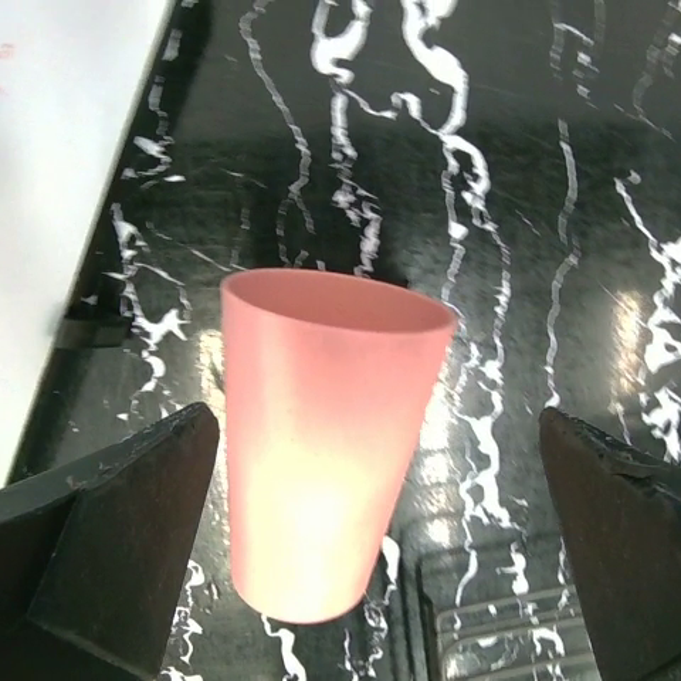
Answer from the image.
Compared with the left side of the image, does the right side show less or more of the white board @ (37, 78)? less
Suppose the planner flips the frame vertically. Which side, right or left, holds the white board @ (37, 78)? left
